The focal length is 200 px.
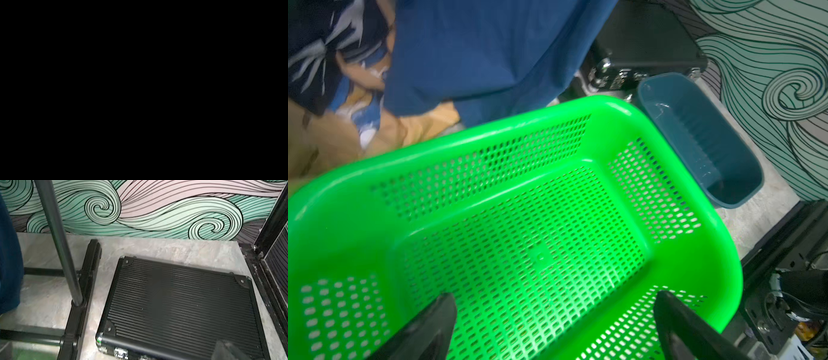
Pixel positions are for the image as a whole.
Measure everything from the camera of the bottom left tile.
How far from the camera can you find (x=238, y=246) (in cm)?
64.6

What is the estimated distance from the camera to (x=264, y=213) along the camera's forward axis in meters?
0.59

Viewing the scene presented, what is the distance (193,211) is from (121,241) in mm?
223

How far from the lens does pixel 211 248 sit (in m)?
0.63

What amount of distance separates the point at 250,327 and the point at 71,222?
1.752 ft

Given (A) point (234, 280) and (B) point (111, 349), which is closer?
(B) point (111, 349)

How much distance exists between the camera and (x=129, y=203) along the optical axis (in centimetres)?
58.4

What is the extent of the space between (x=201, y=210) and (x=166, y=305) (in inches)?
11.43

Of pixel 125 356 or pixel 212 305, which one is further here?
pixel 212 305

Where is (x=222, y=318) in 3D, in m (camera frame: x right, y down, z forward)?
(0.143, 0.080, 0.440)

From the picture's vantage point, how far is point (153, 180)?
529 mm

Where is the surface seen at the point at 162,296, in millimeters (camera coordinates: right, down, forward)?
(36, 49, 457)

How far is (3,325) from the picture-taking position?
17.69 inches

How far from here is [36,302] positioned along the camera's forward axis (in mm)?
492

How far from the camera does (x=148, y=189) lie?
0.55m

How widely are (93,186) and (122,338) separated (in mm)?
381
